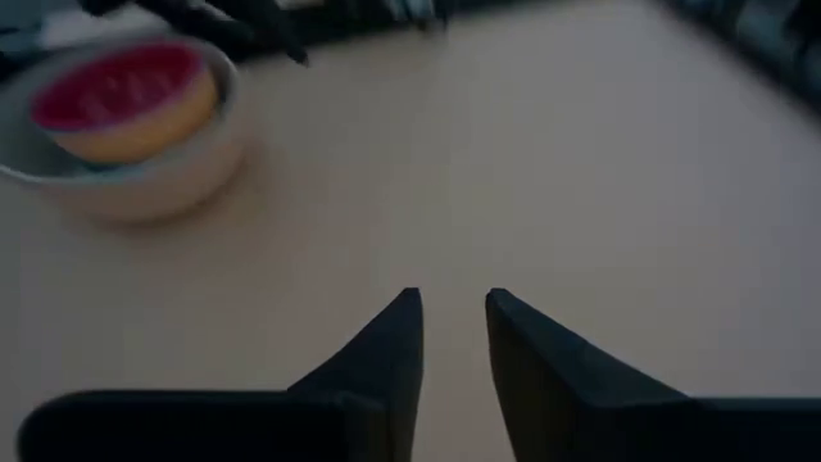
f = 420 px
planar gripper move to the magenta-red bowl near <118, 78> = left 10 inches, up 2 inches
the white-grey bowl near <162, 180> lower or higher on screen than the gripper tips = higher
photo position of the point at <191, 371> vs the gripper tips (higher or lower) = lower
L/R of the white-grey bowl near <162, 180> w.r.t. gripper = left
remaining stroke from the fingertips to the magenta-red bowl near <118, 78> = 11 inches
